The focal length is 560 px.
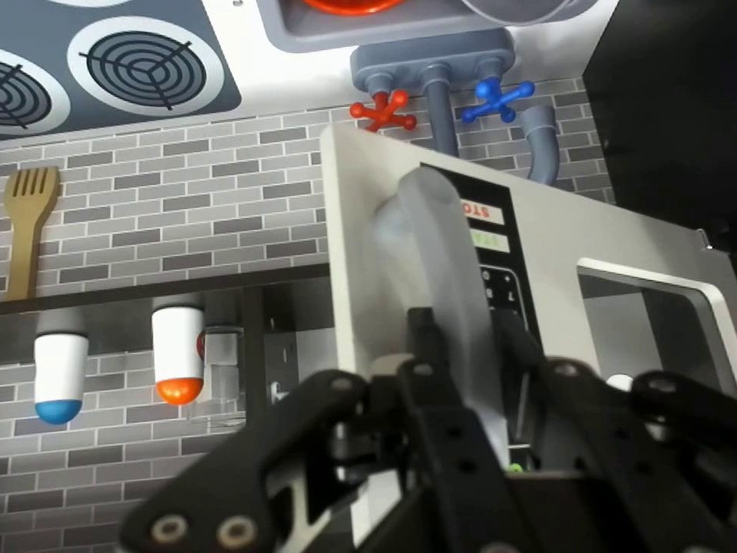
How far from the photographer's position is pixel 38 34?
40.1cm

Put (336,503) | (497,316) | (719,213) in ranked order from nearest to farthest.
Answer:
(336,503), (497,316), (719,213)

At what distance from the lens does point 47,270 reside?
0.484 meters

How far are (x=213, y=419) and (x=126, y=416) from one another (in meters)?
0.073

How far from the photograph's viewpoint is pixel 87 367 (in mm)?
460

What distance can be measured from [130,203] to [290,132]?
15.6 cm

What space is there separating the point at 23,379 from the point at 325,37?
364 millimetres

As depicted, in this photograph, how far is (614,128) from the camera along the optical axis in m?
0.466

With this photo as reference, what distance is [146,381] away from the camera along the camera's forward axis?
457 millimetres

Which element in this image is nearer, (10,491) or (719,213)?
(719,213)

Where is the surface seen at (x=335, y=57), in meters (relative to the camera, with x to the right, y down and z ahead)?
(-0.026, -0.176, 0.454)

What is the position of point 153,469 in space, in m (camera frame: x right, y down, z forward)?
(-0.167, 0.151, 0.438)

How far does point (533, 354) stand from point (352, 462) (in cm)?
5.2

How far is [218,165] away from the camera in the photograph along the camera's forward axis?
0.507 m

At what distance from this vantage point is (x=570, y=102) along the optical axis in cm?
51.3

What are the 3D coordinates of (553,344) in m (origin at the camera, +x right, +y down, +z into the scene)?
(0.069, 0.025, 0.211)

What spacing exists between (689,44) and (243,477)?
1.284 ft

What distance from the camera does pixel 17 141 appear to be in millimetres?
512

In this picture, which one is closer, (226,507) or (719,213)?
(226,507)

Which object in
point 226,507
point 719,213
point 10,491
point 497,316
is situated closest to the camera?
point 226,507

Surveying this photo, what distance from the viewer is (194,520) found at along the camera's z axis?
0.083 m

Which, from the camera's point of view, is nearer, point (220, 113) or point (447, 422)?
point (447, 422)

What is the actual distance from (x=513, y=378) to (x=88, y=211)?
1.514ft
